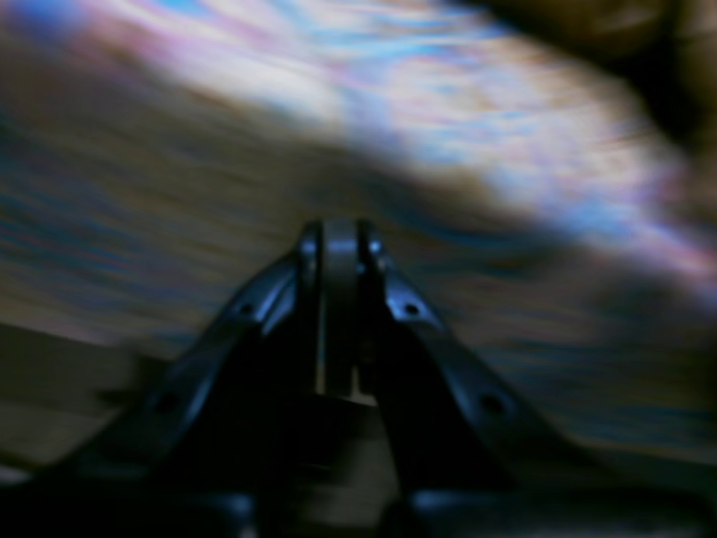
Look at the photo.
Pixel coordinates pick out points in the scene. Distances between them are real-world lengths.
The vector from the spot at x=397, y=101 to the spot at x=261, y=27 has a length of 0.052 m.
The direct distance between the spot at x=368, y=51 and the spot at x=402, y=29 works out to 0.031 m.
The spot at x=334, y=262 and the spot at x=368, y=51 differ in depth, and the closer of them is the spot at x=334, y=262.
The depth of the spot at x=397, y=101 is 0.143 m.
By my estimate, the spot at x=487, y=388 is 0.065 m from the camera.
